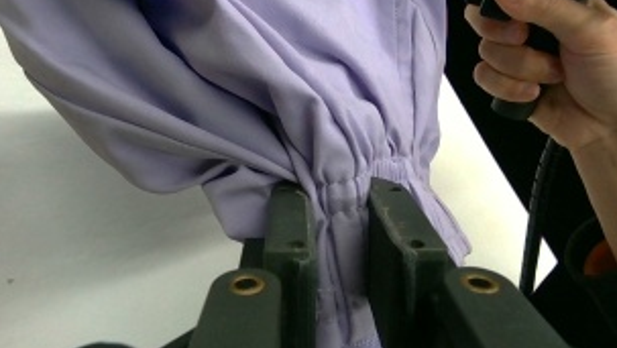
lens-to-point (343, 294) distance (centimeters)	10.2
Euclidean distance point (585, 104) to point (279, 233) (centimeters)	24.2
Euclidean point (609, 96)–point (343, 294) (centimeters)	22.4
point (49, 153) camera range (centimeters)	23.0
